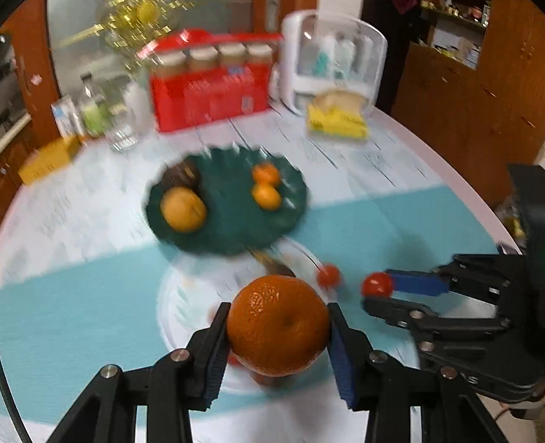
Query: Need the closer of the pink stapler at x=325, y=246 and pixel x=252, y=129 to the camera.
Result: No pink stapler visible
Query: Point to an orange, then give the depth in inches.
Result: x=279, y=326, 3.7 in
